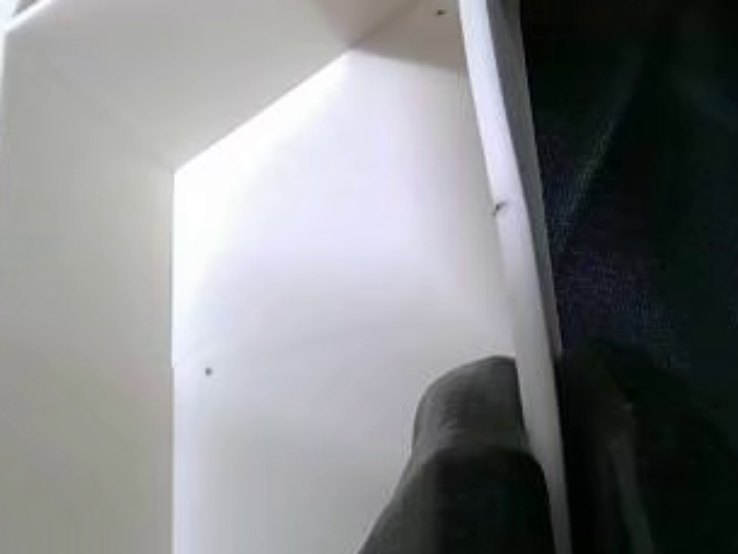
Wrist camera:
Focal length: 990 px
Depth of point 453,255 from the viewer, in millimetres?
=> 129 millimetres
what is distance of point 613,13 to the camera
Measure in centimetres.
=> 11.8 centimetres
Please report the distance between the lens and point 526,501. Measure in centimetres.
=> 6.6 centimetres
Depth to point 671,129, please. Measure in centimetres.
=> 11.3 centimetres
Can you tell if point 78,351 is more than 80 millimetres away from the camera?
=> yes
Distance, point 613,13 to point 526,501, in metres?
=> 0.073 metres
